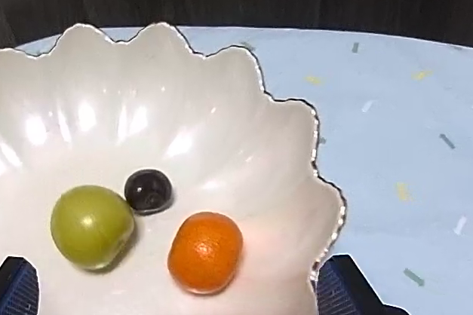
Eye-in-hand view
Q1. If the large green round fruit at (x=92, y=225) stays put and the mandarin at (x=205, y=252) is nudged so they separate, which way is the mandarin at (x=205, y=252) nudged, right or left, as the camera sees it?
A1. Right.

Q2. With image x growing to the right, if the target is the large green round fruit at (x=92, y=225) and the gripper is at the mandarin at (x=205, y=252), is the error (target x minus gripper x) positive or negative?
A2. Negative.

